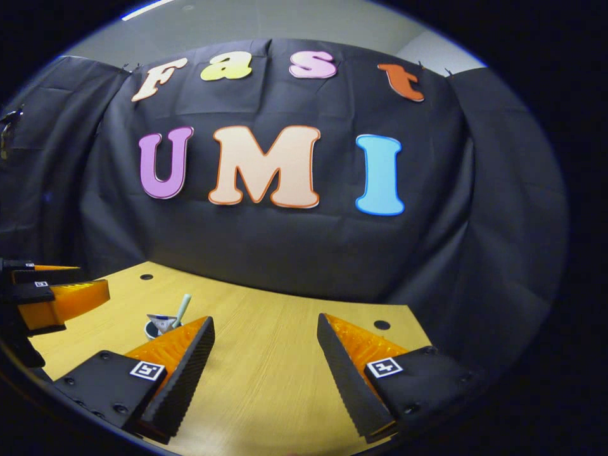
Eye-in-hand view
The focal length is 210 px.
Q: The wooden desktop @ (266,373) — depth? Report lengths in centimetres. Round it. Answer in JSON.
A: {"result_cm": 30}
Q: Please report the distance between the lens and the point at (380,282). Report lengths in centimetres. Round it. Answer in JSON.
A: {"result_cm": 68}
Q: The wooden desktop @ (266,373) from the point at (268,260), distance? Report lengths in centimetres. Round it. Answer in JSON.
A: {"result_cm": 44}
Q: If I drew a straight line from the point at (196,288) to the point at (183,200), how long would it be? Report lengths in centimetres. Round it. Answer in JSON.
A: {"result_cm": 37}
Q: I'm trying to tell which is farther from the camera, the point at (358,318) or the point at (268,260). Answer in JSON.
A: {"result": "point at (268,260)"}
Q: distance camera the point at (196,288)
Report lengths in centimetres. Round it. Answer in JSON.
A: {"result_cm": 61}
Q: Checking: how far is the point at (318,178) from my camera right now? Report lengths in centimetres. Round it. Answer in JSON.
A: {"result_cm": 65}
